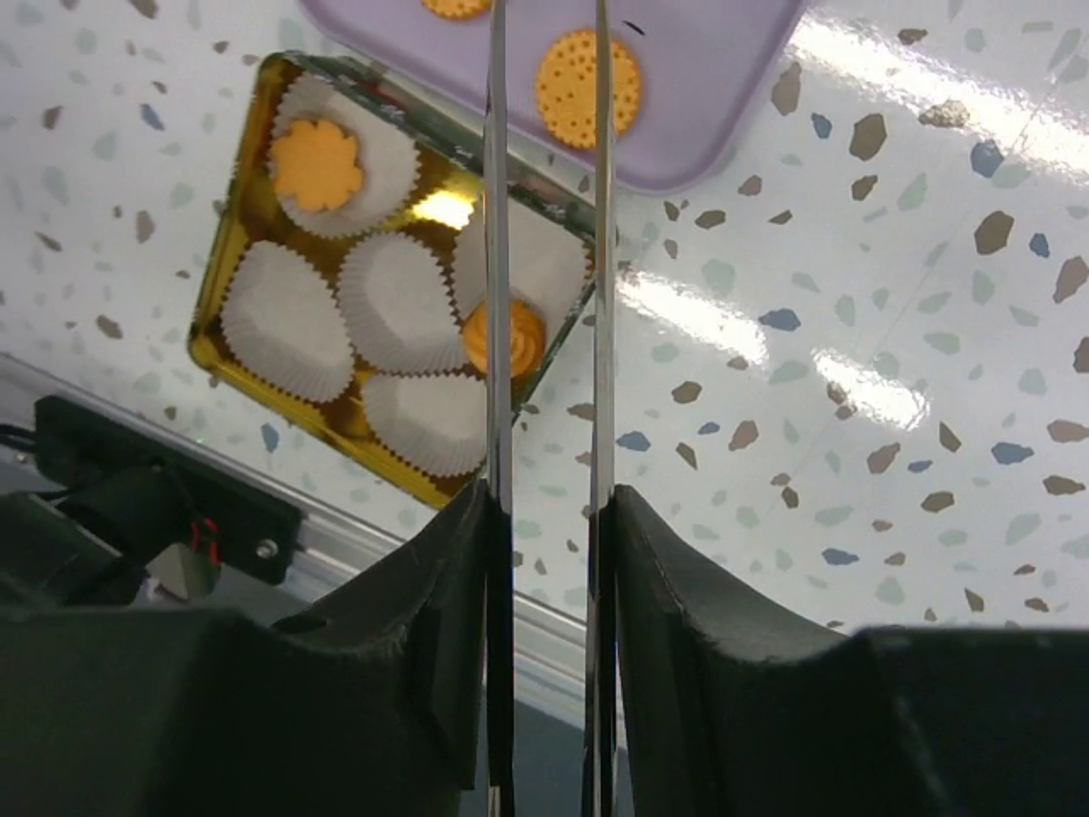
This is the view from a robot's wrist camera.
The width of the orange cookie seen at (315, 154) is 3.9 cm.
By my estimate, the orange swirl seen at (528, 327) is 33.3 cm from the camera.
